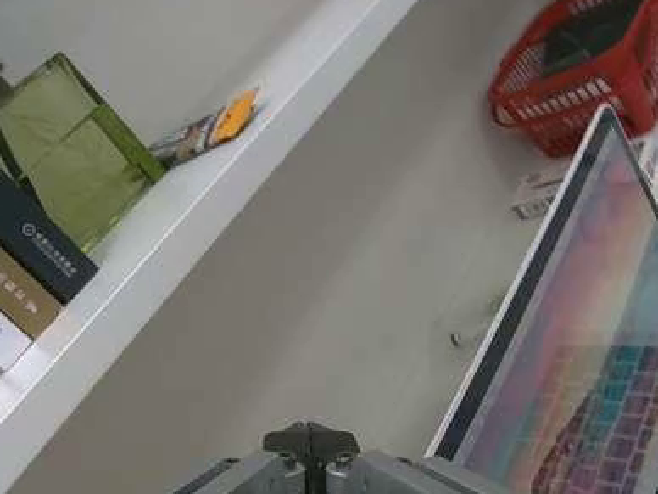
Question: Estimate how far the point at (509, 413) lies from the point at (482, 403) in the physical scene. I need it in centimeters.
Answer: around 2.2 centimeters

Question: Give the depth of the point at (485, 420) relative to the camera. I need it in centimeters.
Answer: around 30.0 centimeters

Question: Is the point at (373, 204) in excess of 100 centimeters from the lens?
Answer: no

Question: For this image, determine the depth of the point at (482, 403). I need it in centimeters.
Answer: around 30.0 centimeters

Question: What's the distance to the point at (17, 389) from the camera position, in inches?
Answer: around 9.3 inches

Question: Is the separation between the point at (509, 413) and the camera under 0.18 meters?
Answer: no

